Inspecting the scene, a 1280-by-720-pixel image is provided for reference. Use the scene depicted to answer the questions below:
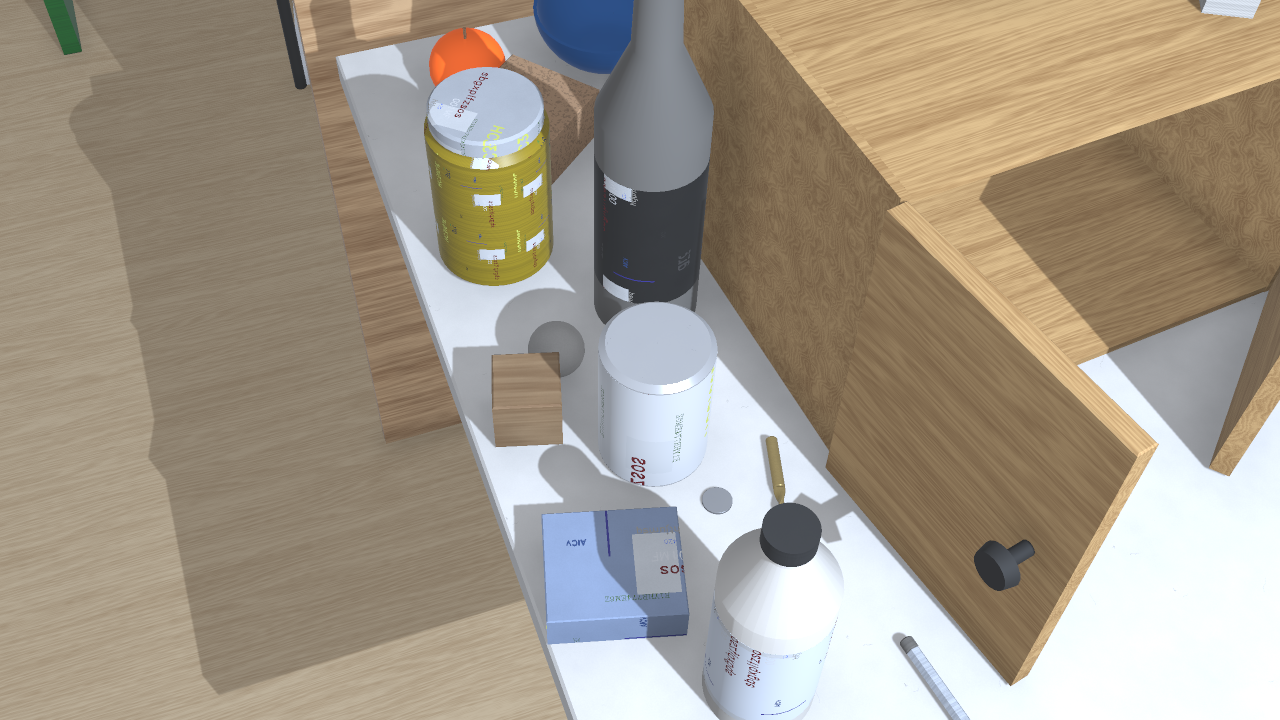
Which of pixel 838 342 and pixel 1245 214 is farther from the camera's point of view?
pixel 1245 214

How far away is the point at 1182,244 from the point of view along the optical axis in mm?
1054

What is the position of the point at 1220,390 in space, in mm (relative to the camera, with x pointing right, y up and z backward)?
(414, -22, -975)

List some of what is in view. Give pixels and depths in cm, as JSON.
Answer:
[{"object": "box", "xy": [614, 575], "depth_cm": 83.6}, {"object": "bottle", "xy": [772, 619], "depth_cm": 70.4}]

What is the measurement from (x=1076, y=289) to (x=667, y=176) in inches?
13.92

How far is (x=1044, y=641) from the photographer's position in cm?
79.2

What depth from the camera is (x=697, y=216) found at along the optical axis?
2.993ft

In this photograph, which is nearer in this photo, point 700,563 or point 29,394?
point 700,563

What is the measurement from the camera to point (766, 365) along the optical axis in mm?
978

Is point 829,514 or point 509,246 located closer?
point 829,514

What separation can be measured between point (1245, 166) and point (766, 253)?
37.9 centimetres

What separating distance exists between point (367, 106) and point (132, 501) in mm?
953

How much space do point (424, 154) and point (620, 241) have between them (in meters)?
0.26

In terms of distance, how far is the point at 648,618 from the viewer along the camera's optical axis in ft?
2.70

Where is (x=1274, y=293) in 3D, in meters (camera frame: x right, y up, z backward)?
(0.459, 0.048, -0.991)

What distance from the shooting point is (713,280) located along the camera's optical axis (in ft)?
3.37

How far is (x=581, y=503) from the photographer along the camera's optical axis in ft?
2.96

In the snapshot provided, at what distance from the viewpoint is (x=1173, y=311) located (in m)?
1.01
